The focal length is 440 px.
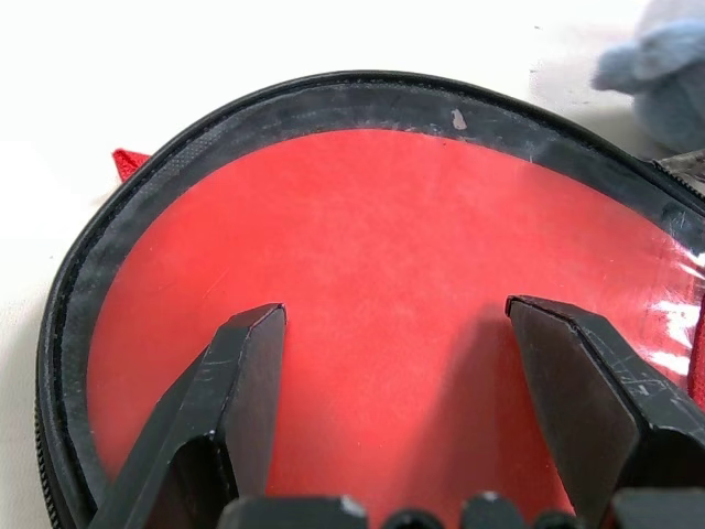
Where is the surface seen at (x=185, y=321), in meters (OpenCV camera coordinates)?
(-0.041, 0.013, 0.107)

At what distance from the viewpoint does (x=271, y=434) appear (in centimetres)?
8.3

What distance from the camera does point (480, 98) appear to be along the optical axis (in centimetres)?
15.3

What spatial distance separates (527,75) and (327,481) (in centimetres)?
18.4

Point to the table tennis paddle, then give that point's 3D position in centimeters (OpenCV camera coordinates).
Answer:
[364, 299], at (0.3, 0.8, 11.4)

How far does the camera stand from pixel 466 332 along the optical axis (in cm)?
11.1

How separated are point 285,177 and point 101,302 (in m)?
0.062

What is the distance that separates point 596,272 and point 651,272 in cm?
1.7

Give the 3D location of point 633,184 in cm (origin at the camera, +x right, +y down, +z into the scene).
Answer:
(9.3, -2.7, 14.1)

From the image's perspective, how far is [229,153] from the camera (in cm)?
13.3

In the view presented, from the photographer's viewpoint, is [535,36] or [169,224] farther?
[535,36]

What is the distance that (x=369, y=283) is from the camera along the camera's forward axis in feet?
0.385

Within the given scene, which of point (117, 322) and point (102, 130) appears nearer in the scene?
point (117, 322)

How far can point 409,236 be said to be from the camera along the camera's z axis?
5.06 inches

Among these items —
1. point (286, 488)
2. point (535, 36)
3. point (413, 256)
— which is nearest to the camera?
point (286, 488)

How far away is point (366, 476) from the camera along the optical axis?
0.296 ft

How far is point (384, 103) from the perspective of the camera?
152 millimetres

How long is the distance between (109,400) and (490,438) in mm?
83
